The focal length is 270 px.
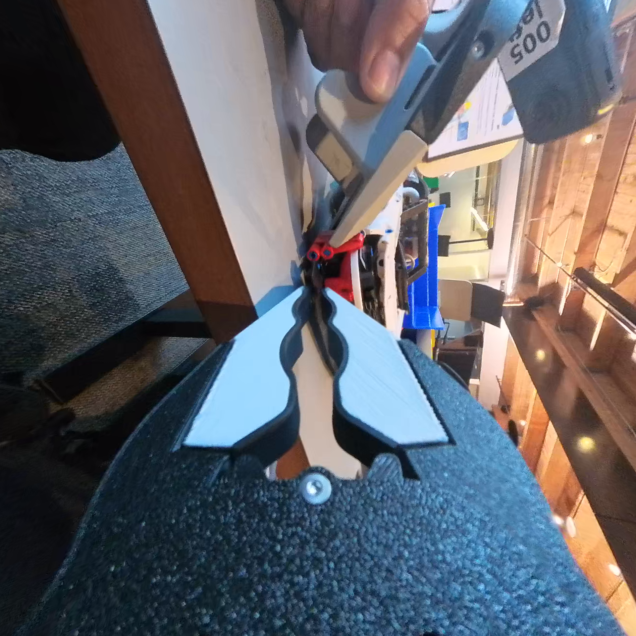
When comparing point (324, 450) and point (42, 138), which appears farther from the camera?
point (42, 138)

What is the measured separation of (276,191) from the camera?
0.135 m

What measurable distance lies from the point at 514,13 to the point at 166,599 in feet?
0.664

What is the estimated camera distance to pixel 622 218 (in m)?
4.029

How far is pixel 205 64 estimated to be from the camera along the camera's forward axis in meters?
0.091

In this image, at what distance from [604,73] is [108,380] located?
93.2 centimetres

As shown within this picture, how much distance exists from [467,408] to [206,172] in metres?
0.110

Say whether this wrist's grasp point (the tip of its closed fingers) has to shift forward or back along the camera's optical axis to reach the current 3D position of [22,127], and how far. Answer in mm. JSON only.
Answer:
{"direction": "forward", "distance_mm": 78}

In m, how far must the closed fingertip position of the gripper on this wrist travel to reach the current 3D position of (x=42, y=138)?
0.318

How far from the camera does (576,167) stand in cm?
470.7

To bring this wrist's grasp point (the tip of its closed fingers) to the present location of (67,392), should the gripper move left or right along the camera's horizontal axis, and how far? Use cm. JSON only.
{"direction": "left", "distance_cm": 55.9}

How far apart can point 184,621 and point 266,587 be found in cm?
1.1

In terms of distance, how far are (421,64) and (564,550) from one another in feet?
0.596

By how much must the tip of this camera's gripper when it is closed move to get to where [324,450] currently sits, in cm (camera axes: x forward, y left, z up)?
(4.2, -0.5, -11.1)

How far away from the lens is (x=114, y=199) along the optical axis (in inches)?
27.50

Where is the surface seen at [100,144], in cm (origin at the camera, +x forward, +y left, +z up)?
(29.4, 23.9, 19.1)

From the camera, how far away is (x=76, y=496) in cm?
15.6

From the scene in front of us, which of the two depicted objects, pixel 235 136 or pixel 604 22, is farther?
pixel 604 22

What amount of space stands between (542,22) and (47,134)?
0.387 m

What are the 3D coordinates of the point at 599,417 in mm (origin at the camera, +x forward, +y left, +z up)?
(3765, -3970, -1404)

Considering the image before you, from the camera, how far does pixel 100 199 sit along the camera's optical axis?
2.196 feet

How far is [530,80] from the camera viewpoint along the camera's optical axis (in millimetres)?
161

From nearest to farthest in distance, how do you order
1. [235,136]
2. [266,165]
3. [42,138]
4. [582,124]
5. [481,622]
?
[481,622]
[235,136]
[266,165]
[582,124]
[42,138]

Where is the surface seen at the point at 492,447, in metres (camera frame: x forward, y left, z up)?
(0.063, -0.041, -0.031)

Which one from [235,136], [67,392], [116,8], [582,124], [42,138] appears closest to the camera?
[116,8]

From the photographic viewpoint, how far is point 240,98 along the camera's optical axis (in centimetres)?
10.8

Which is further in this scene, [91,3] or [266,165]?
[266,165]
